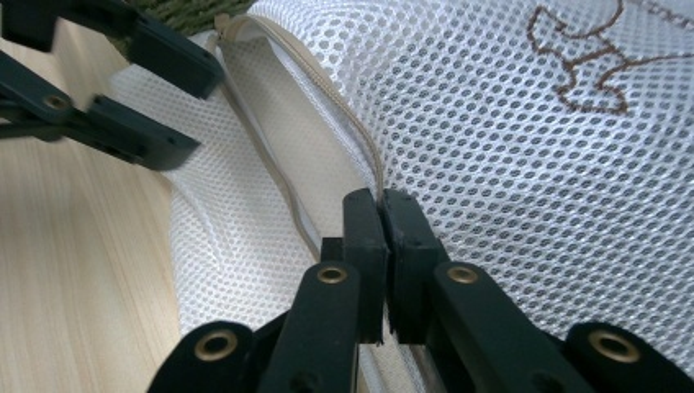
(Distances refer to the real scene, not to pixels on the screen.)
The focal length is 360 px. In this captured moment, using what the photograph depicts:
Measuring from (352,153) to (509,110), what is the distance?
75 mm

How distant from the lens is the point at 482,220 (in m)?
0.135

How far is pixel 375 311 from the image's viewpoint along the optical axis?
0.080 m

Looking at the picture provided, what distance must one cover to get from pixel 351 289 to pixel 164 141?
0.355ft

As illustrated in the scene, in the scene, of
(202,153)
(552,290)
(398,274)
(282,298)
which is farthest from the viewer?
(202,153)

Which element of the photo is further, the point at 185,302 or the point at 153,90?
the point at 153,90

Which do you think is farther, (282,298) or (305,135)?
(305,135)

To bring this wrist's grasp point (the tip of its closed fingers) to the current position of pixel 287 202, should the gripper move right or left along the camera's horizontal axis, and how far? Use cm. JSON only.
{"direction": "left", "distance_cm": 4.2}

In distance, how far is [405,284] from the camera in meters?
0.080

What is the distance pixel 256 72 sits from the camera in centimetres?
22.8

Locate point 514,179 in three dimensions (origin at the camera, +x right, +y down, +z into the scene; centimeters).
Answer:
(6.5, -0.7, 13.7)

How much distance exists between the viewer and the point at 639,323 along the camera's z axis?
0.438ft

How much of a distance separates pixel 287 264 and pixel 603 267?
13.8 centimetres

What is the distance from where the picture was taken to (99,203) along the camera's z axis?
0.714ft

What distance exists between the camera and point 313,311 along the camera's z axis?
2.44 inches

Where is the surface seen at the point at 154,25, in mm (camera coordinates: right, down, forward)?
(-93, -84, 172)

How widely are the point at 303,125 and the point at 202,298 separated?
109mm

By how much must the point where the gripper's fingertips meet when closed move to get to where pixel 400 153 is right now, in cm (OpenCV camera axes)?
(1.3, -2.6, 3.2)

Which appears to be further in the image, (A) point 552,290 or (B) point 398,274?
(A) point 552,290

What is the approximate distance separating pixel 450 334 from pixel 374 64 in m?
0.110

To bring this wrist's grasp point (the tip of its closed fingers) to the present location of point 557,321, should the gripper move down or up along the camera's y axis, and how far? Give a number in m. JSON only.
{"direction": "down", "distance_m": 0.039}

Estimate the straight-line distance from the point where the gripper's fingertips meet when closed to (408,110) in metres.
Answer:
0.057

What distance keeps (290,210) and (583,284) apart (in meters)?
0.139

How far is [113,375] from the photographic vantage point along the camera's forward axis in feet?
0.574

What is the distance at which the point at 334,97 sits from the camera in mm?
127

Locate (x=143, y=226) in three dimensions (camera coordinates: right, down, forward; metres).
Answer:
(-0.119, 0.017, 0.208)

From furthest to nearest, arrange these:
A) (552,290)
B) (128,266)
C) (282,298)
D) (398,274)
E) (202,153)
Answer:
(202,153), (128,266), (282,298), (552,290), (398,274)
